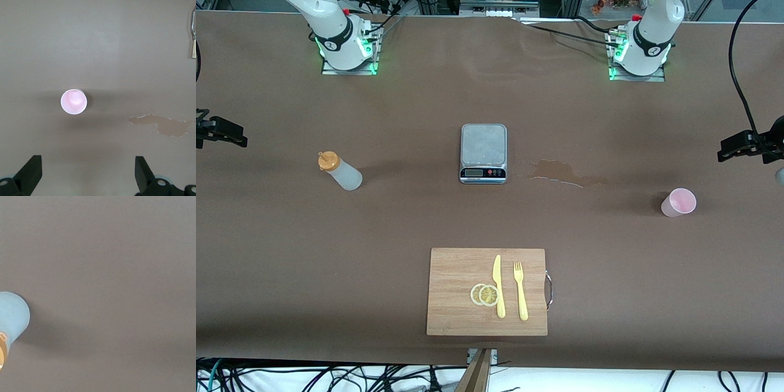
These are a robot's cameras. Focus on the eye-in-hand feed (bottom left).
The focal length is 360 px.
> So is pixel (x=15, y=258) further from the camera than 0.2 metres, would you say? (Y/N)
Y
> Compute the depth of pixel (x=92, y=199) in camera coordinates. Use metres. Round it. Tell me briefly.
0.49 metres from the camera.
> distance from camera to pixel (x=193, y=381), in metres? Round it. Answer in a sentence.
That's 0.56 metres.
> What's the camera's distance to pixel (x=192, y=270), in metres? Round it. Answer in a sentence.
The camera is 0.52 metres from pixel (x=192, y=270).
> What depth does the camera see pixel (x=178, y=371) at, in metres? Round it. Tell me briefly.
Depth: 0.56 metres.
> Depth estimate for pixel (x=111, y=266), please. Use metres. Round it. Tell me briefly.
Estimated at 0.51 metres.
